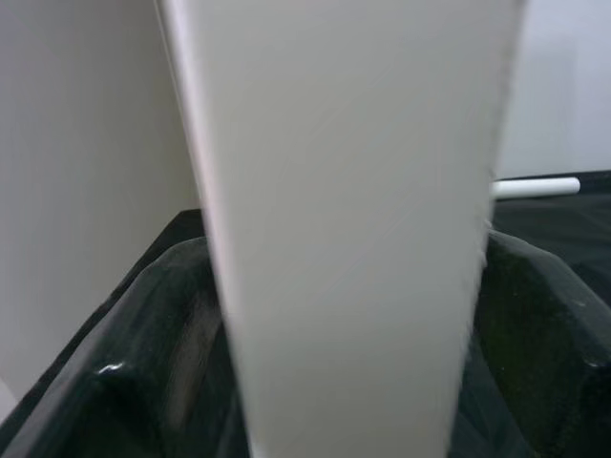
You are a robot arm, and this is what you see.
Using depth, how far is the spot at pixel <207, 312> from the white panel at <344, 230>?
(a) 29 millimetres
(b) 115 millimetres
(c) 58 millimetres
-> (a) 29 millimetres
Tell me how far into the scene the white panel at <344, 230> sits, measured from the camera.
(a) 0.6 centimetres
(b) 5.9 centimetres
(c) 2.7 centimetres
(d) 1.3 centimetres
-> (b) 5.9 centimetres
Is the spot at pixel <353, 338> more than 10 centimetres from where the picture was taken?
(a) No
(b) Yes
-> (a) No
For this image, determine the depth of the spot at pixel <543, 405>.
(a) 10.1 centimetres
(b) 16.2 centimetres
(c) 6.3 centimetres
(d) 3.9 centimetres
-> (c) 6.3 centimetres
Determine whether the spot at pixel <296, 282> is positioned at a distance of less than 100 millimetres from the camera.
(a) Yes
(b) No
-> (a) Yes
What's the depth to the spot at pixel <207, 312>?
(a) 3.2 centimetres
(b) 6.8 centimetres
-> (b) 6.8 centimetres
